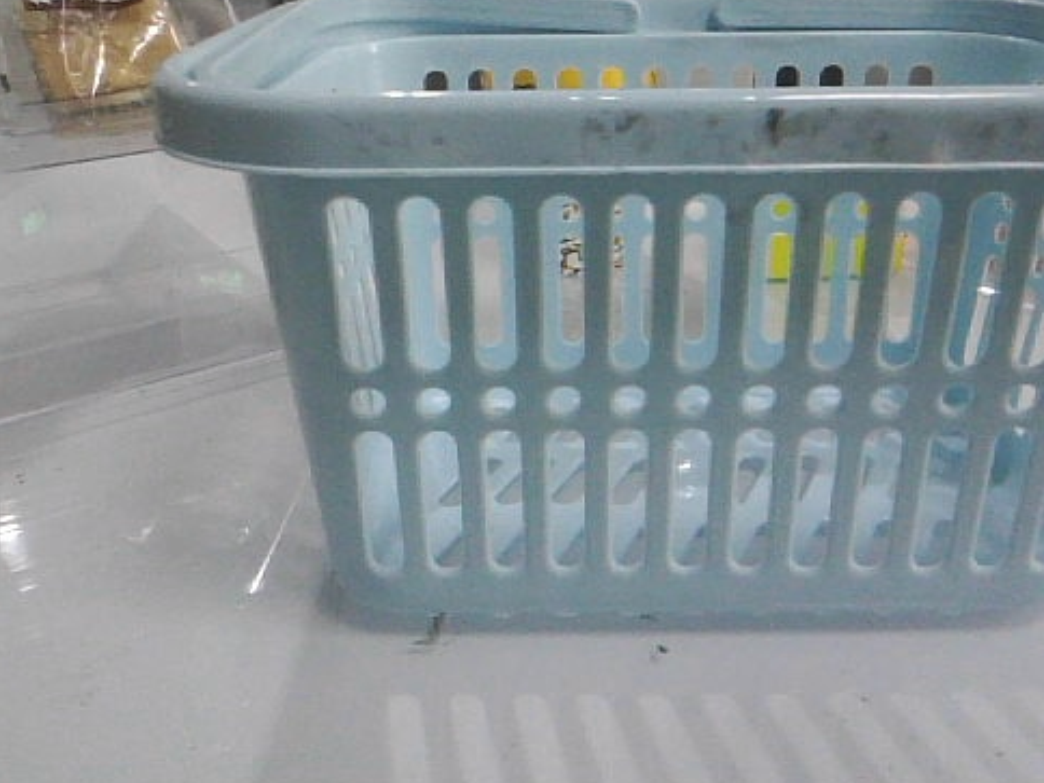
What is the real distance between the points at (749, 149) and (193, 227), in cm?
58.5
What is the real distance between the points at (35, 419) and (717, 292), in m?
0.35
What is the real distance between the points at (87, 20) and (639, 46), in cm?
30.9
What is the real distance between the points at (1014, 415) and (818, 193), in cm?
9.6
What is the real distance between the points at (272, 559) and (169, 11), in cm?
34.4
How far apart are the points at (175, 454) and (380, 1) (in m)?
0.21
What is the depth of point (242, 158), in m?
0.26
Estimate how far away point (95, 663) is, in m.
0.34
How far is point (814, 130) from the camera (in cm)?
25.4
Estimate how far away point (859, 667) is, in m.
0.34
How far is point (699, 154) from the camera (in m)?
0.26
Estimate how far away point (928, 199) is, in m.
0.28
